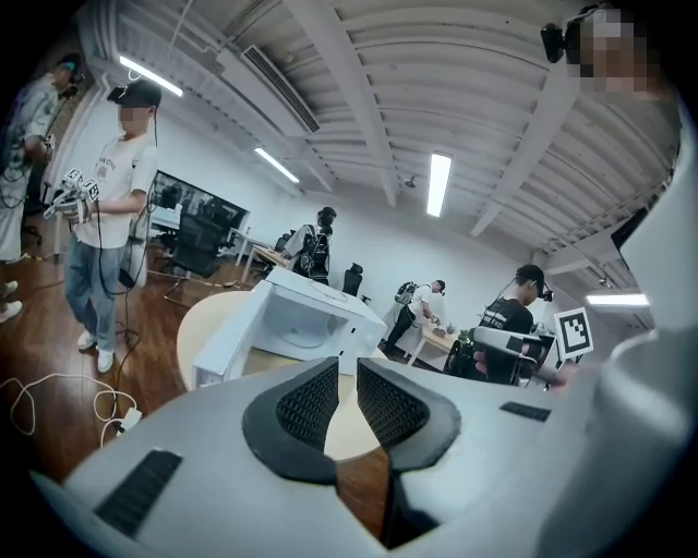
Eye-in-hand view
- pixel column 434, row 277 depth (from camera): 2.93 m.
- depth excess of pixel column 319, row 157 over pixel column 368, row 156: 0.57 m.
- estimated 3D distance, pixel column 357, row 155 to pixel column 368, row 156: 0.22 m.
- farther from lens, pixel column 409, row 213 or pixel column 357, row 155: Pixel column 409, row 213.
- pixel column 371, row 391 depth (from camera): 0.09 m.
